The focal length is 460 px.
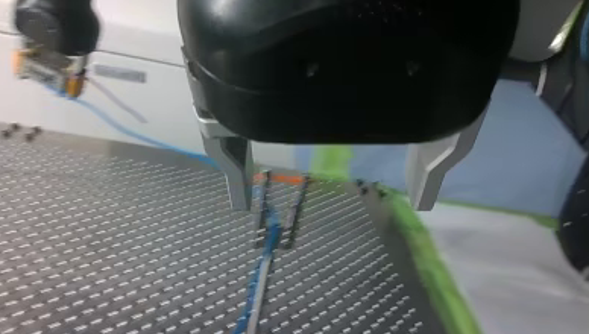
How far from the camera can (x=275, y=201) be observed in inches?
25.33

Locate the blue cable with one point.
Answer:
[274, 233]

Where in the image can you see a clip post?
(295,211)

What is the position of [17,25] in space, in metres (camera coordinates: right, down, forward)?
(-0.246, -0.126, 0.417)

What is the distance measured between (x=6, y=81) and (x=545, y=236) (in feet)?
3.86

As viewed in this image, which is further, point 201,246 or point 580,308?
point 580,308

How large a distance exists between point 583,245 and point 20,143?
2.781ft

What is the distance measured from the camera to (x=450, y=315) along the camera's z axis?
1.606 feet

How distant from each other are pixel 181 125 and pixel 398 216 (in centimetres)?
67.5

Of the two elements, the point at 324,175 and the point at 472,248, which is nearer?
the point at 472,248

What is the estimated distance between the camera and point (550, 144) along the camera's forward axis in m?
1.03

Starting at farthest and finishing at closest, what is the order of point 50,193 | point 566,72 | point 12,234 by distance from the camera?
1. point 566,72
2. point 50,193
3. point 12,234

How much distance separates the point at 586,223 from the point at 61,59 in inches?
29.65

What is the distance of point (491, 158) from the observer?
97.4cm

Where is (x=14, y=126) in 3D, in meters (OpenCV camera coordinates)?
(-0.409, -0.059, 0.680)

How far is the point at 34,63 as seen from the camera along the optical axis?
44.2 cm

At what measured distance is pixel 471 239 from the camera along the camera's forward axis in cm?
67.6

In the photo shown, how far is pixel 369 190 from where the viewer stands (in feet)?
2.45

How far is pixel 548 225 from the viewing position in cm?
80.0
